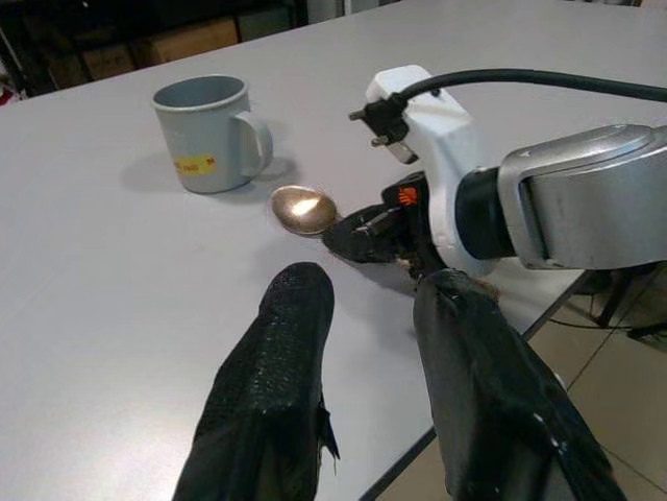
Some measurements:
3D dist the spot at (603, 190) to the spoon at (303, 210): 22.0 cm.
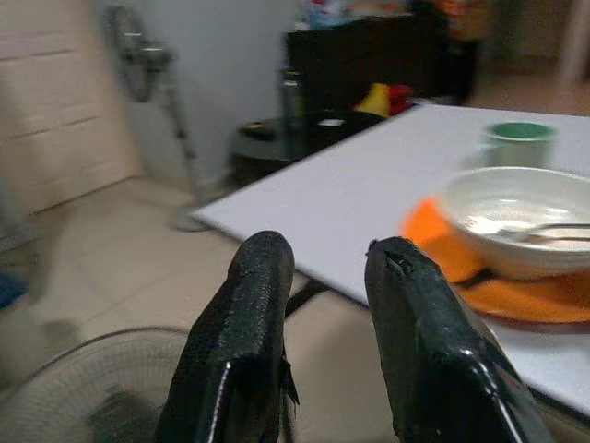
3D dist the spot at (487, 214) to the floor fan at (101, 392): 66.9 cm.
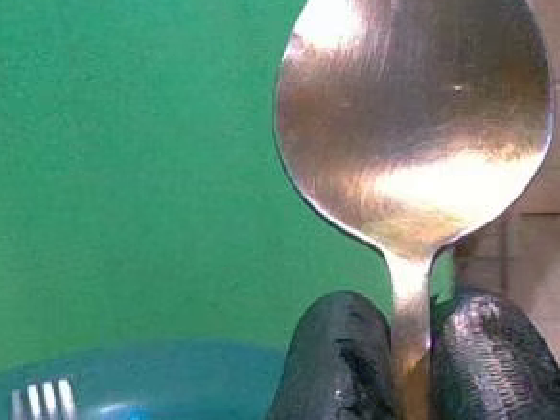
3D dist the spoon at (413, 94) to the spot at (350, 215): 2.0 cm.
